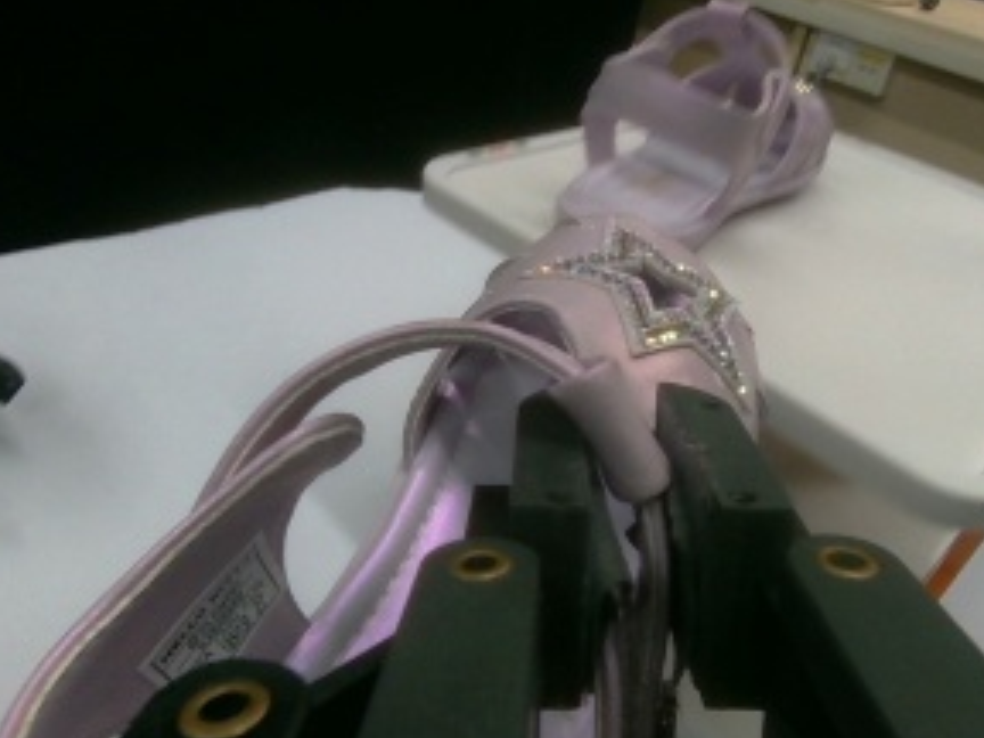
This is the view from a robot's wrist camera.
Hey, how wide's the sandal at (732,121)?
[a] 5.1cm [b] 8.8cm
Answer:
b
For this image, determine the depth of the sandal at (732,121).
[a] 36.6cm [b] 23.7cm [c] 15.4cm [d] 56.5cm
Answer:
b
